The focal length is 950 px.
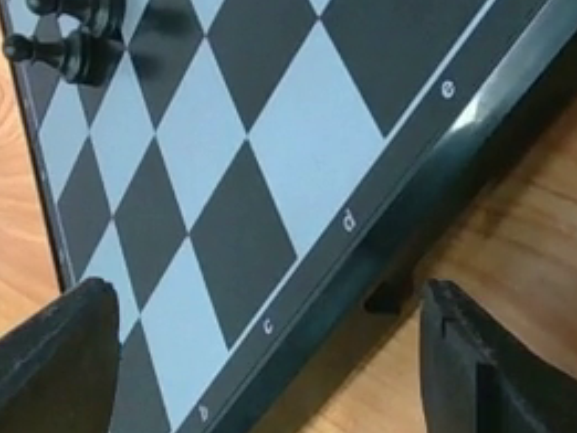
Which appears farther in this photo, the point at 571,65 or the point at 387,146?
the point at 387,146

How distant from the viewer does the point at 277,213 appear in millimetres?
184

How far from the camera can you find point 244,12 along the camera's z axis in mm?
197

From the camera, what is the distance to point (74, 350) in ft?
0.386

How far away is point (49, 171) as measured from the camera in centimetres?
29.7

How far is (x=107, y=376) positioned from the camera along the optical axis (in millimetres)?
134

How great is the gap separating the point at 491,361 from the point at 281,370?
81 mm

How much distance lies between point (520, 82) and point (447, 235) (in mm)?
40

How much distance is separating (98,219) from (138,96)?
0.038m

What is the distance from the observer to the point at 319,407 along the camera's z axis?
0.642 ft

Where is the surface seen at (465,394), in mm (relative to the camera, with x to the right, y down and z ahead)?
(19, 19, 103)

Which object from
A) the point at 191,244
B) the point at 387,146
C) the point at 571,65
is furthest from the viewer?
the point at 191,244

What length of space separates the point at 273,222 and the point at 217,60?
0.141 feet

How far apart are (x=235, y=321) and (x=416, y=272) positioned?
0.042 metres

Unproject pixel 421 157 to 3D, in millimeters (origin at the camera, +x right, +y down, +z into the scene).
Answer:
(21, -9, 150)

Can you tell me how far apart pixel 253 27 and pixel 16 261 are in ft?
0.680

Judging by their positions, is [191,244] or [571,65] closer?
[571,65]

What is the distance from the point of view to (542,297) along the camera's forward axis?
0.149m

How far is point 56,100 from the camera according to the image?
0.294 meters

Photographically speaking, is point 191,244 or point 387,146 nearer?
point 387,146

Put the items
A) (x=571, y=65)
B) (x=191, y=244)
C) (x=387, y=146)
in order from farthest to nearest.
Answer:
1. (x=191, y=244)
2. (x=387, y=146)
3. (x=571, y=65)

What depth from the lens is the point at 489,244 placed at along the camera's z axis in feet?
0.521

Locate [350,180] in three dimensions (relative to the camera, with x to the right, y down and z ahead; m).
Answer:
(0.011, -0.006, 0.164)
